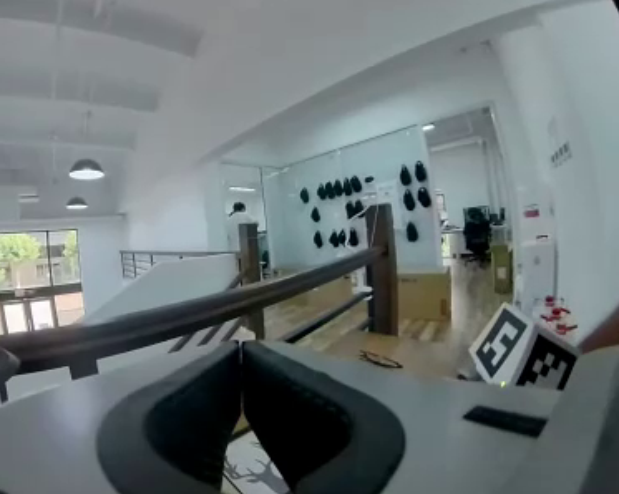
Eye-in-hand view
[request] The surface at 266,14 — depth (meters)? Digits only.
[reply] 1.805
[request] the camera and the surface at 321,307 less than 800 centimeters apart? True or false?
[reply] True
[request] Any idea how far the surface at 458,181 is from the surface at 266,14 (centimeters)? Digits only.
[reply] 573.9
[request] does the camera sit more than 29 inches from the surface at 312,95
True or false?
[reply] True
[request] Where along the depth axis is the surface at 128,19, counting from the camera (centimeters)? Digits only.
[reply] 161.5
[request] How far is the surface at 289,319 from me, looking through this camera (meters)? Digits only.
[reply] 3.526
